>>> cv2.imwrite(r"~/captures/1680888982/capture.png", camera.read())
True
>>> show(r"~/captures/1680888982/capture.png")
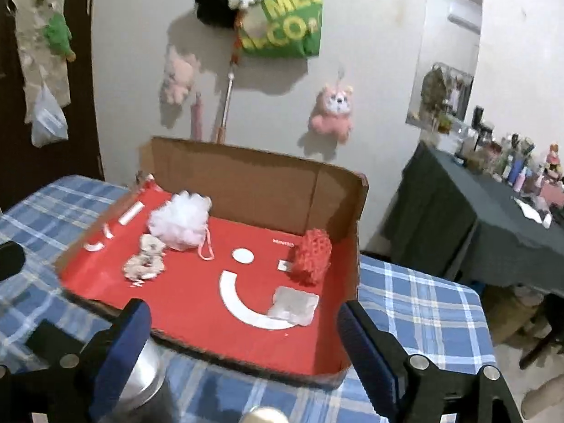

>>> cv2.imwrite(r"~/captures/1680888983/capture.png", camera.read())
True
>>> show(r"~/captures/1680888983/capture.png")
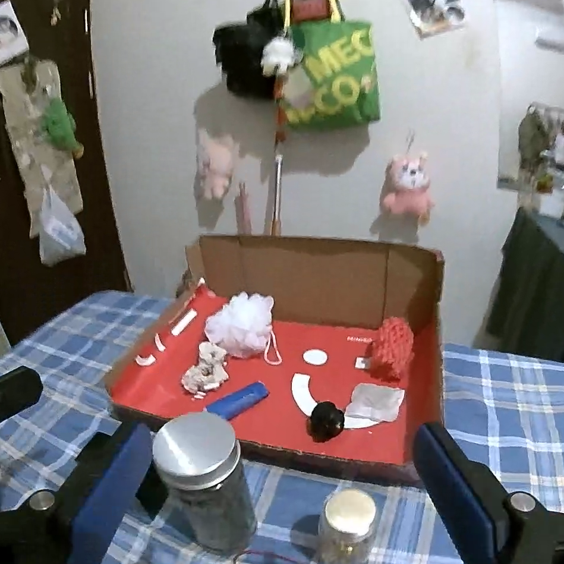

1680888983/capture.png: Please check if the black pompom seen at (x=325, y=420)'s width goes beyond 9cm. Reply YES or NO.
NO
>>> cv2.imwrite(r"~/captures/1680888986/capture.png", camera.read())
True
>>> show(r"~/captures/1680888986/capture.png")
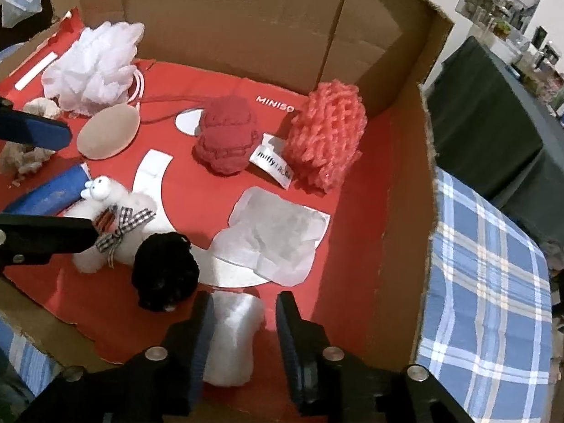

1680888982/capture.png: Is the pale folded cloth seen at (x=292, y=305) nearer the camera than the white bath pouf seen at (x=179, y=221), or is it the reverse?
the pale folded cloth
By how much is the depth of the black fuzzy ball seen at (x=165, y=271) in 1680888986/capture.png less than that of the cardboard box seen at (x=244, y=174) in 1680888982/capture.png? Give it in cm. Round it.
31cm
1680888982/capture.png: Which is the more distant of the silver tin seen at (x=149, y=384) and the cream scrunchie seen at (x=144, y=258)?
the cream scrunchie
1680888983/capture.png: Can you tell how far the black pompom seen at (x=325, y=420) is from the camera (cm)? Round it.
about 36cm
